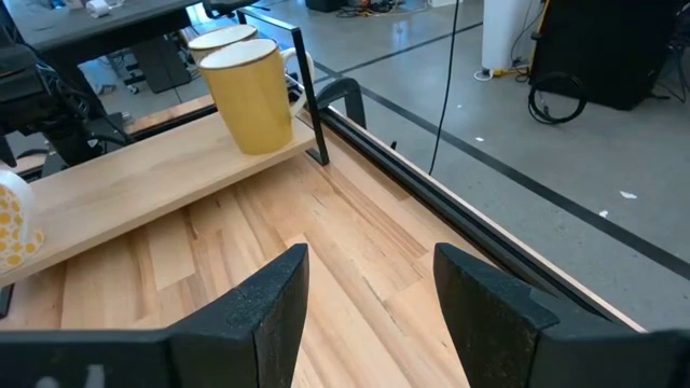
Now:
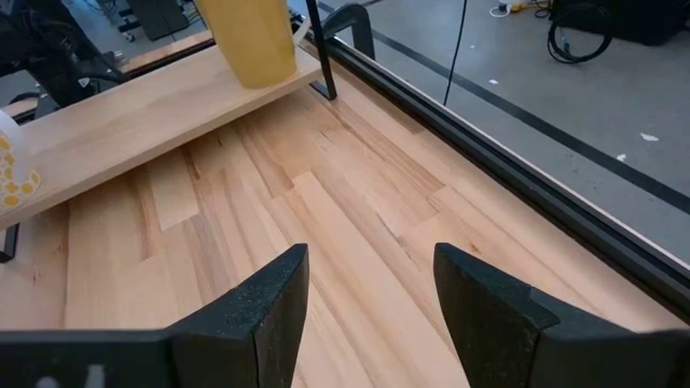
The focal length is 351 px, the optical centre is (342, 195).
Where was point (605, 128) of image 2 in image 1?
[586, 185]
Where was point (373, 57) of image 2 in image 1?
[363, 125]
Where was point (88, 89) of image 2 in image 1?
[96, 149]
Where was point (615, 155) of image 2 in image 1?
[597, 212]
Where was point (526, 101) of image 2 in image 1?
[511, 158]
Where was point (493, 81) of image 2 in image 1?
[479, 138]
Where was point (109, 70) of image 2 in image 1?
[115, 131]
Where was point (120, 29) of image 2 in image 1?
[125, 82]
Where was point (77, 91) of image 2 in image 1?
[85, 149]
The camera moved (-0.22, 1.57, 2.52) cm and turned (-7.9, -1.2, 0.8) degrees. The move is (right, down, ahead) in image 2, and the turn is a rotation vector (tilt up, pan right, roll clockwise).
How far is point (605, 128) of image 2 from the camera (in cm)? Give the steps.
In image 1: (586, 185)
Lens distortion: small
Corrected for the turn = (586, 185) rotated by (7.9, 1.2, -0.8) degrees = (600, 132)
Parallax in x = 600 - 605 = -5 px, too small to triangulate
Depth ≈ 144.1 cm
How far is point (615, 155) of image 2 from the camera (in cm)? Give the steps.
In image 1: (597, 212)
Lens distortion: small
Corrected for the turn = (597, 212) rotated by (7.9, 1.2, -0.8) degrees = (609, 160)
Parallax in x = 609 - 615 = -6 px, too small to triangulate
Depth ≈ 133.7 cm
